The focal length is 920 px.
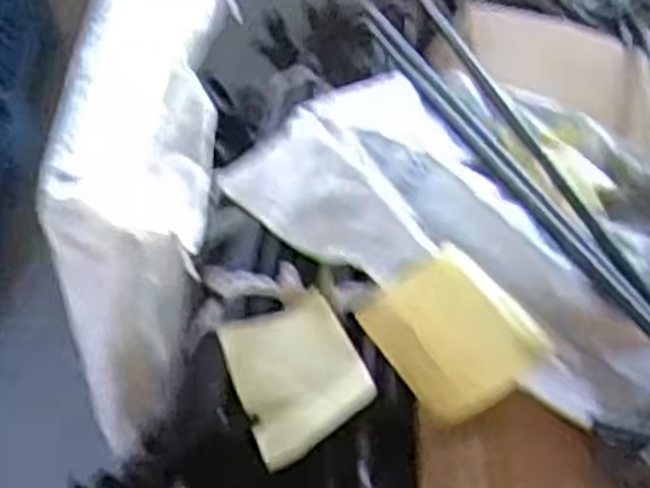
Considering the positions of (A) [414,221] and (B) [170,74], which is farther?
(B) [170,74]

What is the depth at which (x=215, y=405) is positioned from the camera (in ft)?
3.39

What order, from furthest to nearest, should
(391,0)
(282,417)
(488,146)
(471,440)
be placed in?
(391,0) > (488,146) > (282,417) > (471,440)

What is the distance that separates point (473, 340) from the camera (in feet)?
2.88

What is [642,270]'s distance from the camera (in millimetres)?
961

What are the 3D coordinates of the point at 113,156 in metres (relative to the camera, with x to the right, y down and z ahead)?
(-0.226, -0.094, 0.990)

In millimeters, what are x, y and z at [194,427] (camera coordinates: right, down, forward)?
(-143, 201, 1016)

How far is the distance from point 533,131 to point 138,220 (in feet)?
1.68

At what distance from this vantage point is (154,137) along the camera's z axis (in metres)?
1.02

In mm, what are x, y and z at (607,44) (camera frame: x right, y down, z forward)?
(438, -308, 1422)

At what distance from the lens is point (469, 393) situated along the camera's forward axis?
34.40 inches

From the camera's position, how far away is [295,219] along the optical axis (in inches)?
37.06

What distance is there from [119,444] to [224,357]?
151 mm

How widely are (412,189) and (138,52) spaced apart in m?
0.36

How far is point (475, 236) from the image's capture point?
997 mm

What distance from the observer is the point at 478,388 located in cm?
87.2

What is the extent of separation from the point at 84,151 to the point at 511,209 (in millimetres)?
469

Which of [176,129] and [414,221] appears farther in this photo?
[176,129]

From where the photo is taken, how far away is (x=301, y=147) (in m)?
0.94

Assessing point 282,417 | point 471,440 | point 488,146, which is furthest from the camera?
point 488,146

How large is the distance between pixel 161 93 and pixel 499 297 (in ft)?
1.47

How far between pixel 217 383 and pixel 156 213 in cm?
21.9
